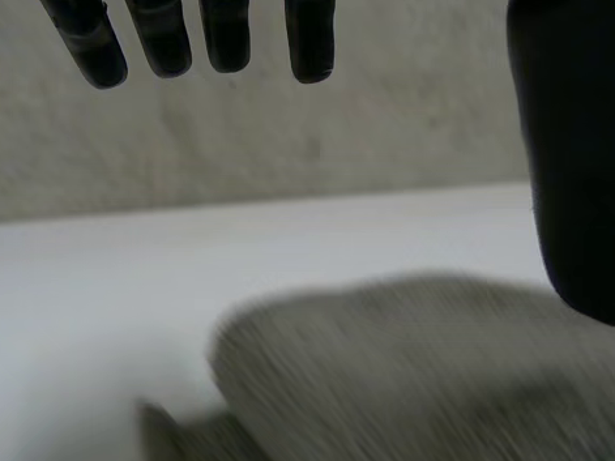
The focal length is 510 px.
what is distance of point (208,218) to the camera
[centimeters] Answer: ~59.8 centimeters.
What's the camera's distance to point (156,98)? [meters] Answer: ~0.608 meters.
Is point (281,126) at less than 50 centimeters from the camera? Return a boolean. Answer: False
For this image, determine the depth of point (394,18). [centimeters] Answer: ~70.7 centimeters.
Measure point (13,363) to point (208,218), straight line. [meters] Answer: ~0.335 meters.
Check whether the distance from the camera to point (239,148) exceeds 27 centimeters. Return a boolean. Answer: True
